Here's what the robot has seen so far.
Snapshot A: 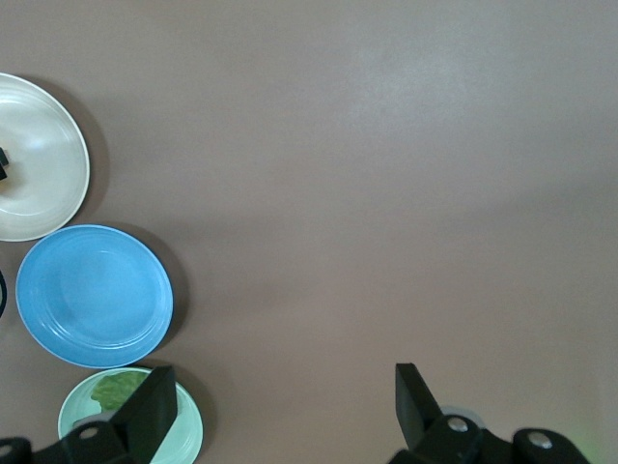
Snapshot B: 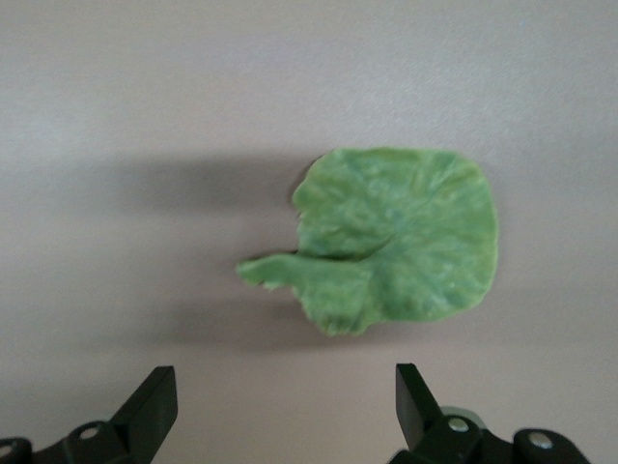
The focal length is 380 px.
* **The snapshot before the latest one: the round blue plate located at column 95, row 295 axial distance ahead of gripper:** 33.6 centimetres
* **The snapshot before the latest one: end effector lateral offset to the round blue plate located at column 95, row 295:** left by 27.9 centimetres
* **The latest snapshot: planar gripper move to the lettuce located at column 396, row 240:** right by 5.9 centimetres / up by 5.0 centimetres
